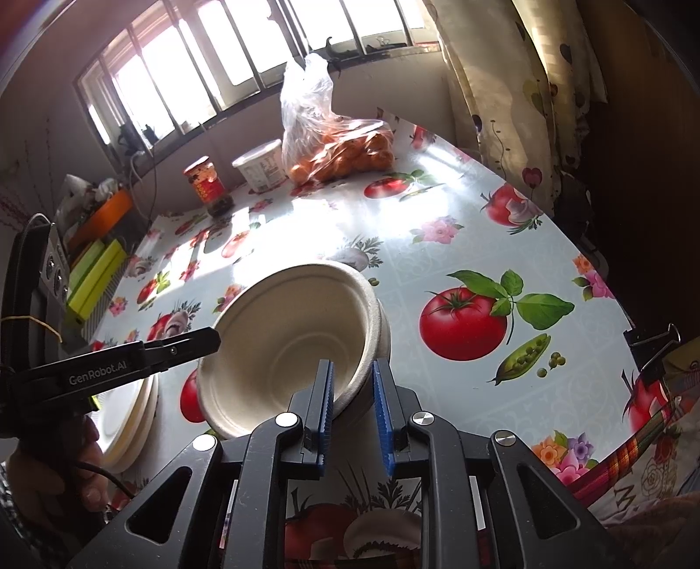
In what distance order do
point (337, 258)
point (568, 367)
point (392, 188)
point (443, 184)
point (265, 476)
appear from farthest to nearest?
point (392, 188) > point (443, 184) > point (337, 258) > point (568, 367) > point (265, 476)

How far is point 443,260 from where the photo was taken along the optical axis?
0.780 feet

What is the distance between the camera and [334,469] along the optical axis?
0.147m

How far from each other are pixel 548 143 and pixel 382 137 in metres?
0.320

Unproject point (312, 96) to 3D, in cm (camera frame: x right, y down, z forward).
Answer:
(-5.4, -28.8, 30.4)

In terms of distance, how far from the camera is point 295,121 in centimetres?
40.5

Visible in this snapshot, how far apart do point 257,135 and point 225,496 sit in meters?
0.782

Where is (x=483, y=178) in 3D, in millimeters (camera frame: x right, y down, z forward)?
(172, -151, 289)

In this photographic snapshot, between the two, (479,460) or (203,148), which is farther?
(203,148)

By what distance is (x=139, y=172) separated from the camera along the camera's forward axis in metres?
0.602

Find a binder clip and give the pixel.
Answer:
[652, 345]

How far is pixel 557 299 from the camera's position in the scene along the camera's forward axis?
0.557 feet

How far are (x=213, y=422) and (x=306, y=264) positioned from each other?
0.120 meters

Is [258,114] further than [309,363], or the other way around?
[258,114]

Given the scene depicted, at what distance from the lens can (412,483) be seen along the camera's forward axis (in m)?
0.128

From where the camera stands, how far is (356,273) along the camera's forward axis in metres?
0.160

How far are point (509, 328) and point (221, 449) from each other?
0.631 ft

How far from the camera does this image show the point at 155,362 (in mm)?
106
